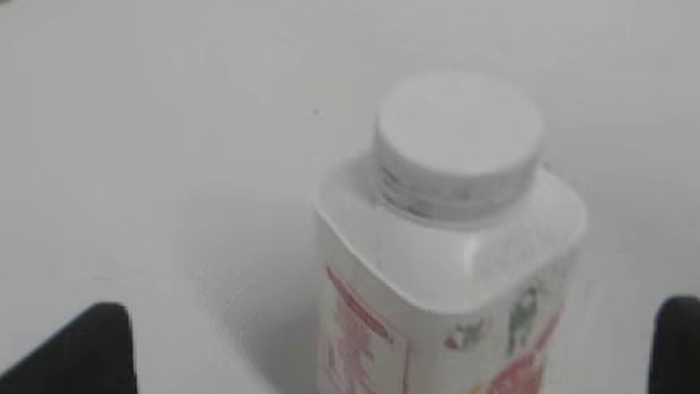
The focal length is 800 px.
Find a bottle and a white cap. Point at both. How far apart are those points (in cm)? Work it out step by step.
Bottle: pixel (450, 235), depth ≈ 17.7 cm
White cap: pixel (458, 148), depth ≈ 17.2 cm
Gap across the image ≈ 1.9 cm
Depth gap = 17.7 - 17.2 = 0.5 cm
Straight-line distance = √(gap across the image² + depth gap²) = √(1.9² + 0.5²) = 2.0 cm
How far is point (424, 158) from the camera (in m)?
0.169
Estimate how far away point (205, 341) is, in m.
0.260
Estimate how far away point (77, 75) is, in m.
0.360
